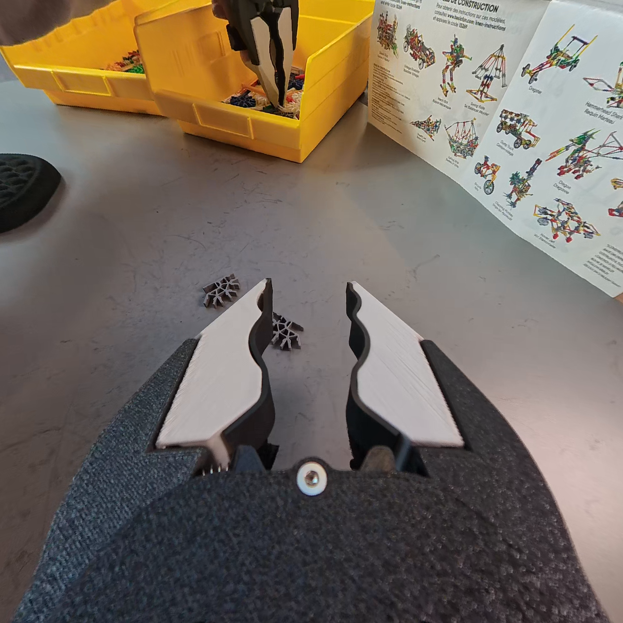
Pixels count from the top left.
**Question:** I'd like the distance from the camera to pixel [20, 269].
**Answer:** around 23.3 cm

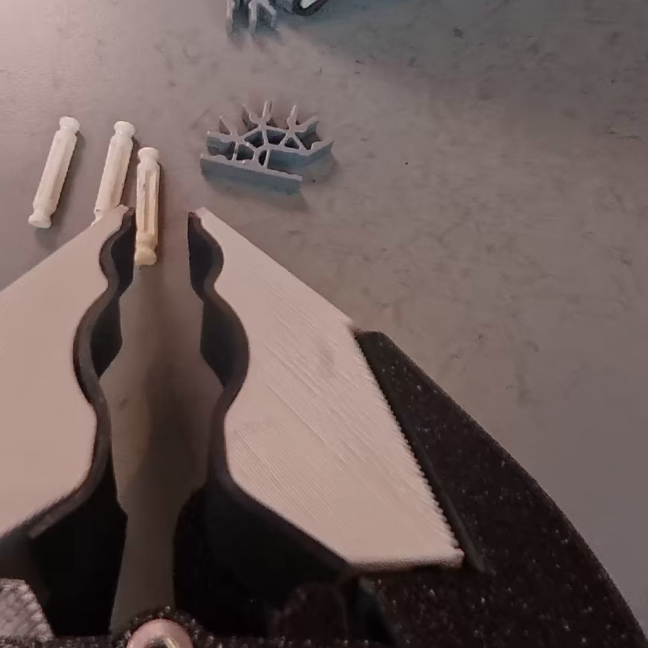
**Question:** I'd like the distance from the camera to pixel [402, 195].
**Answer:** around 17.5 cm

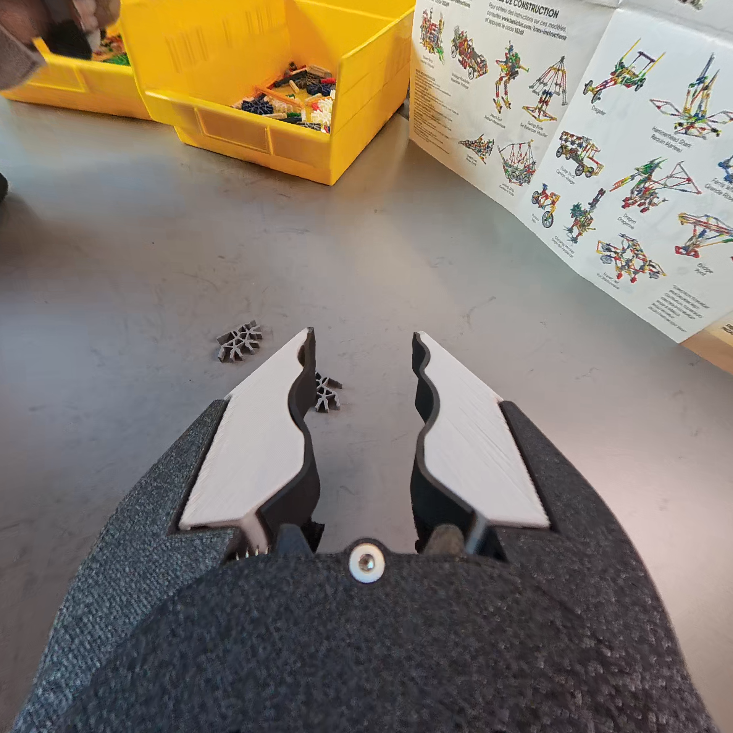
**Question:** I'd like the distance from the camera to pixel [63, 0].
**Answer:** around 20.6 cm

